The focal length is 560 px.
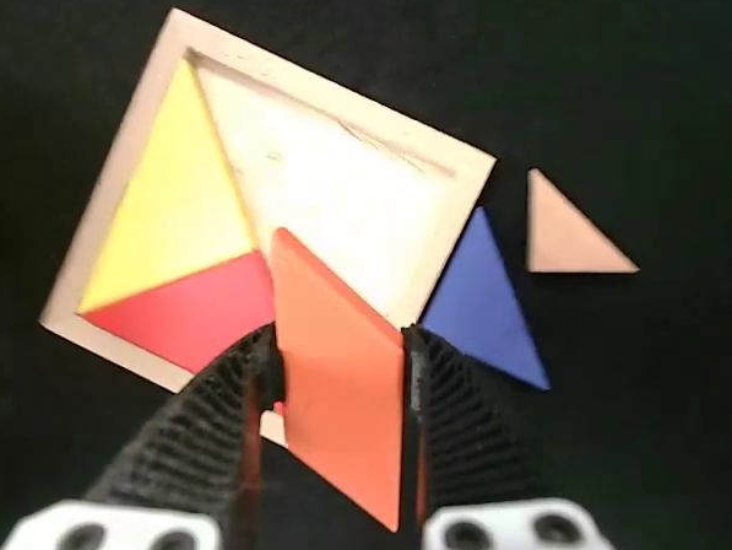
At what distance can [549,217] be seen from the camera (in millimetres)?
192

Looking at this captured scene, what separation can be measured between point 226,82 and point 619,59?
13.9 cm

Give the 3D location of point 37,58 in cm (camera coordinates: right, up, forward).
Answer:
(-12.1, 8.0, 20.3)

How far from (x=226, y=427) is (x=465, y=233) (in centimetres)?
12.3

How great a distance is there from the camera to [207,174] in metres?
0.201

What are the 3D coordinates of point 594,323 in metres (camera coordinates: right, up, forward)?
(0.081, -0.017, 0.200)

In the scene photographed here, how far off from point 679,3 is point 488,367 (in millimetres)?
142

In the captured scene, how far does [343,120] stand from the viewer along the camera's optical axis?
19.6cm

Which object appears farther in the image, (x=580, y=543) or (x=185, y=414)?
(x=185, y=414)

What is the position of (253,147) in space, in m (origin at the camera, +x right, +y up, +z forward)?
(-0.041, 0.046, 0.202)

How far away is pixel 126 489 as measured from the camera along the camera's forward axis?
8.3 centimetres

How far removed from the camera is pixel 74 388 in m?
0.210

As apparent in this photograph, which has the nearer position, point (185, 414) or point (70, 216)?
point (185, 414)

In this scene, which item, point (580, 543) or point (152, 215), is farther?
point (152, 215)

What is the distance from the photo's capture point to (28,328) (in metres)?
0.209

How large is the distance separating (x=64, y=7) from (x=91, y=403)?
0.480 feet

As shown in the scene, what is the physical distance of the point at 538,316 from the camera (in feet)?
0.657

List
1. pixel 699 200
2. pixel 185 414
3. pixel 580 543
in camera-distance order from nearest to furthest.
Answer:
pixel 580 543
pixel 185 414
pixel 699 200

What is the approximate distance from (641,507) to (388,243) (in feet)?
0.433

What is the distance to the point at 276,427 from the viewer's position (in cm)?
20.3

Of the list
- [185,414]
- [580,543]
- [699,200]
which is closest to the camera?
[580,543]

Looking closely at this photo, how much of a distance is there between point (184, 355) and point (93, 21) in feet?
0.414

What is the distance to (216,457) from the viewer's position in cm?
9.0
